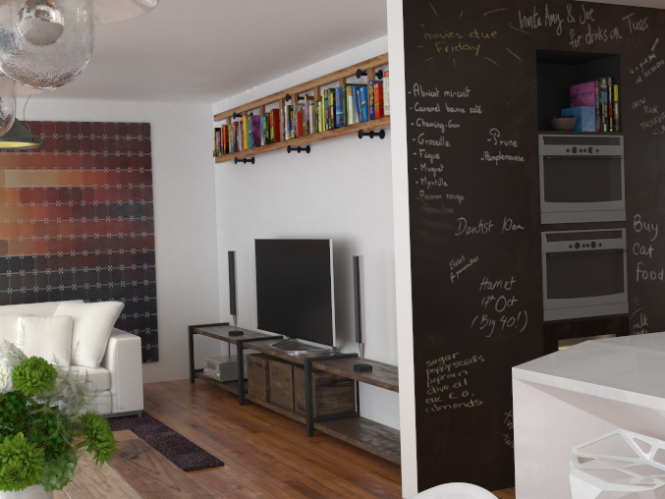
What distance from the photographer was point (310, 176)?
628 cm

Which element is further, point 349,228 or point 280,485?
point 349,228

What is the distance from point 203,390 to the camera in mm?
7290

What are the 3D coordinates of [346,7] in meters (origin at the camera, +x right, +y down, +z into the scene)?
(0.07, -1.27, 4.58)

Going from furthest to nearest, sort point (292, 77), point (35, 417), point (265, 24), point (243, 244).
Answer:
point (243, 244) > point (292, 77) > point (265, 24) > point (35, 417)

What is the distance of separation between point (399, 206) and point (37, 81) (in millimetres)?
3093

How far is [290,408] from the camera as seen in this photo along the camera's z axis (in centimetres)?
607

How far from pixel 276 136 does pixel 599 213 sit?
251 centimetres

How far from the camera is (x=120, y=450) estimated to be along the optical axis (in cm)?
252

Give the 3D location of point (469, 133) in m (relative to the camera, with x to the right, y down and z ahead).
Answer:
(0.67, -0.58, 4.38)

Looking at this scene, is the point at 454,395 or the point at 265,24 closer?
the point at 454,395

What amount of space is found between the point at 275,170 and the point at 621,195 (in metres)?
2.82

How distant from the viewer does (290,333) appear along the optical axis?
20.5 feet

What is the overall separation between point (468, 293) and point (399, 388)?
0.58 meters

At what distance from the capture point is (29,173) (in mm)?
7159

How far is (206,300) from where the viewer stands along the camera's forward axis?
7.95m

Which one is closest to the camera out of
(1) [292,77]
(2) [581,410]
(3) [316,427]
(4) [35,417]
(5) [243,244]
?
(4) [35,417]

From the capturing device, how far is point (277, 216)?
681cm

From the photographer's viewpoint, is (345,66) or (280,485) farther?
(345,66)

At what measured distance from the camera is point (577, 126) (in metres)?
4.77

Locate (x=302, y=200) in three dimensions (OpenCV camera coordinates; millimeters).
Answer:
(-226, -359, 6424)

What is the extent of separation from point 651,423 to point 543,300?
2092 mm

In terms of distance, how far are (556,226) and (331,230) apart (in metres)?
1.82
